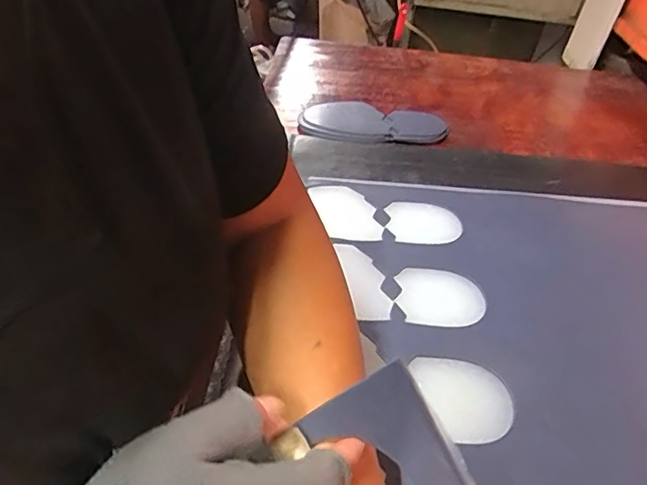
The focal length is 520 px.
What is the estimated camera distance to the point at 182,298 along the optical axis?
26.5 cm

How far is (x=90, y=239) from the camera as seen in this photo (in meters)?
0.205

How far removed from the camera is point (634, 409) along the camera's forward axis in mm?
549

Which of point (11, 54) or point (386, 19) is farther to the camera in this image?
point (386, 19)

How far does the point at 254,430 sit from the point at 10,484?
0.094 m

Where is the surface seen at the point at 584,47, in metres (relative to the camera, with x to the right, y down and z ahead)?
(0.570, -0.426, 1.137)

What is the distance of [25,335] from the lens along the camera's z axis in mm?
188

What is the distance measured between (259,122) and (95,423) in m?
0.190

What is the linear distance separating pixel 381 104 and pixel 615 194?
1.233 feet

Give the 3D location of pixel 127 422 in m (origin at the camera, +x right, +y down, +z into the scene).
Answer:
(-0.089, 0.082, 0.236)

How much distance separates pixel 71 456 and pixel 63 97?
5.50 inches

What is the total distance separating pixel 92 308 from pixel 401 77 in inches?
33.02

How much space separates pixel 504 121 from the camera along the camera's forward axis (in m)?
0.847

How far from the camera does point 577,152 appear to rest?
755 millimetres

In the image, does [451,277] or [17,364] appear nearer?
[17,364]

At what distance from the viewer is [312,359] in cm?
30.3

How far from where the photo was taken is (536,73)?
1.018m

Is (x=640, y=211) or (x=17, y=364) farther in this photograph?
(x=640, y=211)

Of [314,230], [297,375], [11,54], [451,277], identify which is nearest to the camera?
[11,54]

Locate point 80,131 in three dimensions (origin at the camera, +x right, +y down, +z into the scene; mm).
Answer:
(-93, -42, 199)

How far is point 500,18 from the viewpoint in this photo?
1840 mm

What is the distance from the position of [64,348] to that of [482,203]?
0.538 metres

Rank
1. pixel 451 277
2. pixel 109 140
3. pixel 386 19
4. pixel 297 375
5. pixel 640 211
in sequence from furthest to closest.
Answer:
pixel 386 19
pixel 640 211
pixel 451 277
pixel 297 375
pixel 109 140
